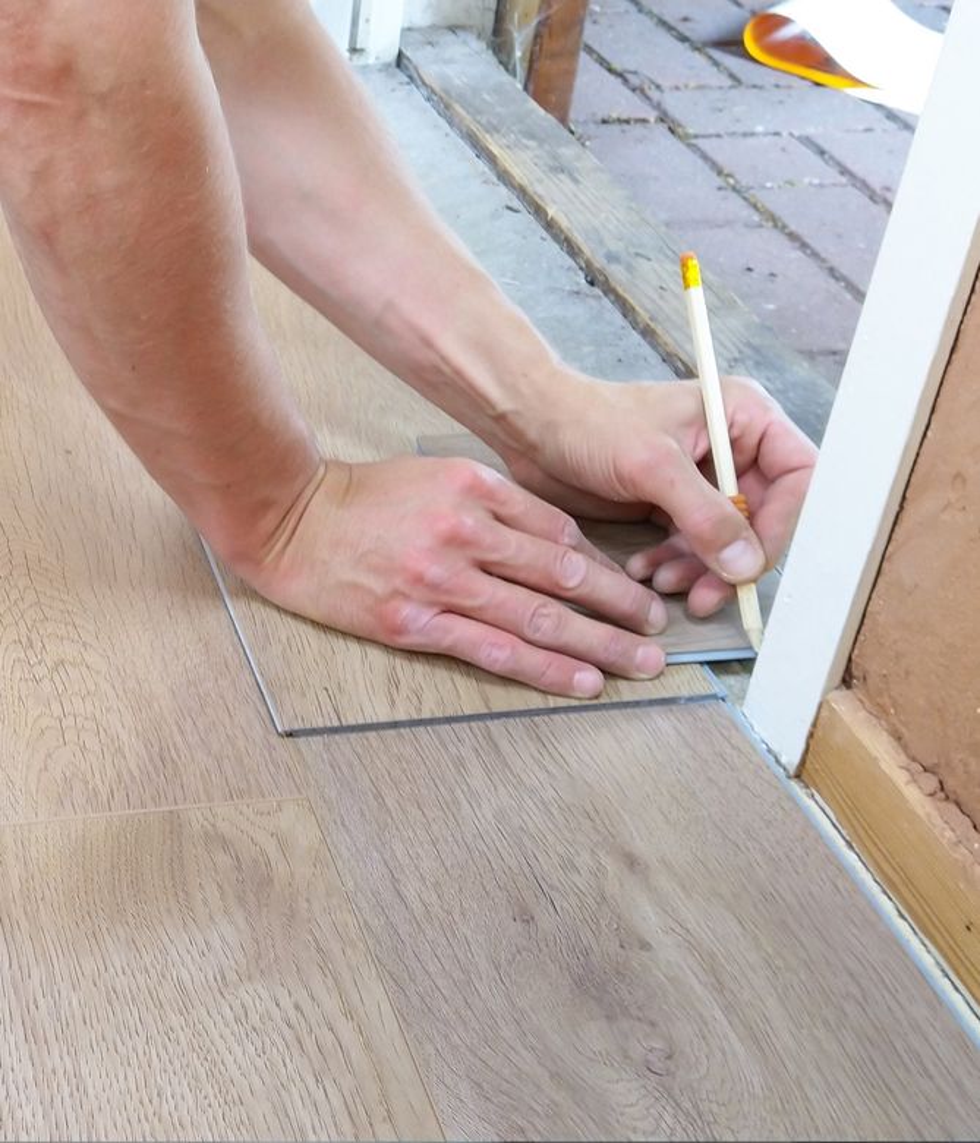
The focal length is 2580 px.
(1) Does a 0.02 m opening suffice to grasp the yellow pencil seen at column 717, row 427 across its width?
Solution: Yes.
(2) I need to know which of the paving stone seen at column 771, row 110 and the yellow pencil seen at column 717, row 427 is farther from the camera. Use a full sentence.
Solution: Between the yellow pencil seen at column 717, row 427 and the paving stone seen at column 771, row 110, the one that lies farther from the camera is the paving stone.
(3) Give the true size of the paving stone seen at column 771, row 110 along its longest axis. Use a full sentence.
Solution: Physically, the paving stone seen at column 771, row 110 is about 0.18 m in length.
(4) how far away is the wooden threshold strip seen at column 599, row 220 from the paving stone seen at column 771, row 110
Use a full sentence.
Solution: As the crow flies, the paving stone seen at column 771, row 110 to the wooden threshold strip seen at column 599, row 220 is 0.43 m.
